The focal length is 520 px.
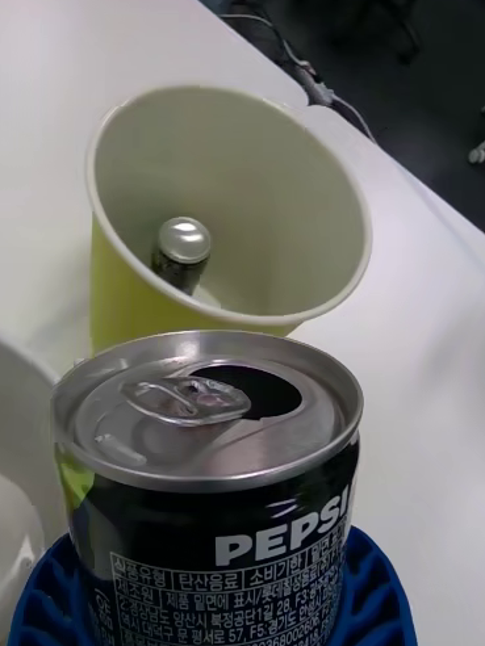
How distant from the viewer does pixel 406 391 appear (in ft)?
2.03

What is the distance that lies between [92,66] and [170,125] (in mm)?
360

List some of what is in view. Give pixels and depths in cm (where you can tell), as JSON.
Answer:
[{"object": "dim floor", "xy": [430, 57], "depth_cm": 279.3}, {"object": "loose cable", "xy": [288, 51]}]

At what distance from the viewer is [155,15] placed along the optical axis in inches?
31.05

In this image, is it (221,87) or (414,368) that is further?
(414,368)

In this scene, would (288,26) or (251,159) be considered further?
(288,26)

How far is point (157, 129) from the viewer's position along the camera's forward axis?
410 mm

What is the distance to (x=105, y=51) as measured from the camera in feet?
2.34

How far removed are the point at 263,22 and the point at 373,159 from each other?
6.356 ft

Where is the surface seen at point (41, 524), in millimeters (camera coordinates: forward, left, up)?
(420, 171, -172)

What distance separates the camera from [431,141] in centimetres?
244.3

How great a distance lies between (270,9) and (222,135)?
244.8 centimetres

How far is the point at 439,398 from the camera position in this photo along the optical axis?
2.079ft

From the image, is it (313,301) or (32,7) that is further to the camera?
(32,7)

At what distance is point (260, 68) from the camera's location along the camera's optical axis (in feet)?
2.69

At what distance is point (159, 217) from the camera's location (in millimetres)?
498

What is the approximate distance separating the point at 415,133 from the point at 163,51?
1.96 metres

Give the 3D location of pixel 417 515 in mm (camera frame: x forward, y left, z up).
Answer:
(545, -187, -206)
